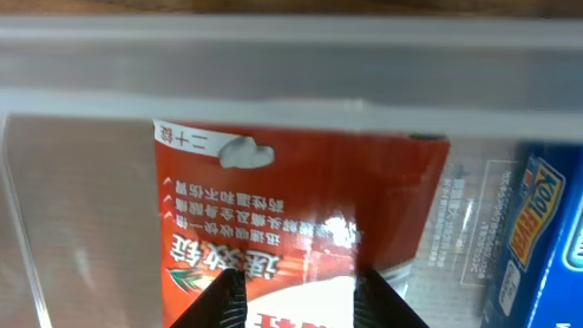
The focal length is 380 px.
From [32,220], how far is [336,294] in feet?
0.433

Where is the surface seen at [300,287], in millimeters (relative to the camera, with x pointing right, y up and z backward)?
(2, -32, -101)

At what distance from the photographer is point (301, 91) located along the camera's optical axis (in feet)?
0.409

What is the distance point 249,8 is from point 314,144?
5.4 centimetres

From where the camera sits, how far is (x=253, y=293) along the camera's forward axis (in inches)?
4.08

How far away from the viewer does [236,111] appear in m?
0.129

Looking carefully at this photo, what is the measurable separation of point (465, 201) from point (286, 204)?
69mm

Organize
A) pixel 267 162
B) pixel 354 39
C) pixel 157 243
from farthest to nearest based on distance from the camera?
pixel 157 243 → pixel 354 39 → pixel 267 162

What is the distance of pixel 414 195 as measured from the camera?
0.089m

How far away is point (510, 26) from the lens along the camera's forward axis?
0.353ft

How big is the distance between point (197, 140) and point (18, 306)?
0.157 m

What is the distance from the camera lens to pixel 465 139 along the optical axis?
0.119 metres

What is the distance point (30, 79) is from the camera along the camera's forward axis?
133mm

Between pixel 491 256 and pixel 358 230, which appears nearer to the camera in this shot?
pixel 358 230

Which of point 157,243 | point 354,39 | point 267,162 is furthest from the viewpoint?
point 157,243

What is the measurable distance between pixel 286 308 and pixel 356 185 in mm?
41

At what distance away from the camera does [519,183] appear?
116 millimetres

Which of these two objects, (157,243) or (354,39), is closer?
(354,39)

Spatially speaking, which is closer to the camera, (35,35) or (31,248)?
(35,35)

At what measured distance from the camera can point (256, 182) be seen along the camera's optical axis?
0.294ft

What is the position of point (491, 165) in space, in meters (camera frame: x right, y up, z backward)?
(0.063, -0.001, -0.121)

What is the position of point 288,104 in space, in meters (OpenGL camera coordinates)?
(-0.001, 0.020, -0.127)
